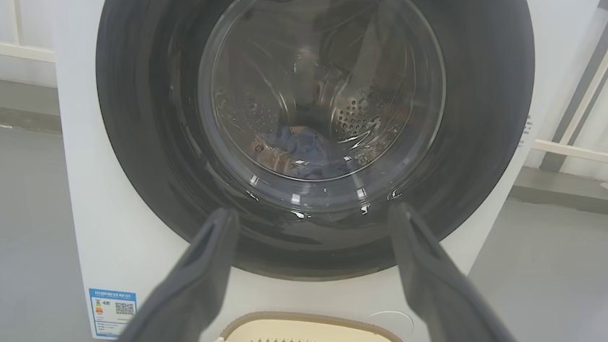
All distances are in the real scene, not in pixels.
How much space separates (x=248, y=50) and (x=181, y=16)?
79mm

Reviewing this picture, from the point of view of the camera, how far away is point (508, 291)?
914 mm

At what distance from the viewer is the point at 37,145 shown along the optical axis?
1116mm

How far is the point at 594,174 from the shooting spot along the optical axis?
166.5 cm

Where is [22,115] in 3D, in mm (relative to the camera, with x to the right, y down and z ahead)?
(-893, -176, 1137)

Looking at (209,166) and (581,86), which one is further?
(581,86)

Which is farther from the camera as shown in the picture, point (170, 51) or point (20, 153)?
point (20, 153)

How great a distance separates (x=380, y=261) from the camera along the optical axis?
48.8 centimetres

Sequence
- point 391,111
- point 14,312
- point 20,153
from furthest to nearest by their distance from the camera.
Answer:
point 20,153, point 14,312, point 391,111

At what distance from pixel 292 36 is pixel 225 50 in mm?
79

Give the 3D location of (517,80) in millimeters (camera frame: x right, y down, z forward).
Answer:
(244, -104, 384)

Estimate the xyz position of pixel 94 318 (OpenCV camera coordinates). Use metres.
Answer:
(-0.332, 0.235, 0.561)

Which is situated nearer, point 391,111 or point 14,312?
point 391,111

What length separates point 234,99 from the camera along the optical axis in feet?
1.425

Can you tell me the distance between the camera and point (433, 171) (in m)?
0.454

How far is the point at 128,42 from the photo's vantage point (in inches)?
13.87

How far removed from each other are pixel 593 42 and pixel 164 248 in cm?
177.1

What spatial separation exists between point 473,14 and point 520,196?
1379mm

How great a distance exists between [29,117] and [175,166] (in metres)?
1.029

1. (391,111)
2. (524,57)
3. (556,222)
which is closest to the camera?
(524,57)

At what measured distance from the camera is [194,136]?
428mm

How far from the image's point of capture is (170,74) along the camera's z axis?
39.3 cm

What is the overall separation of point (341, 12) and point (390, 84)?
105 mm
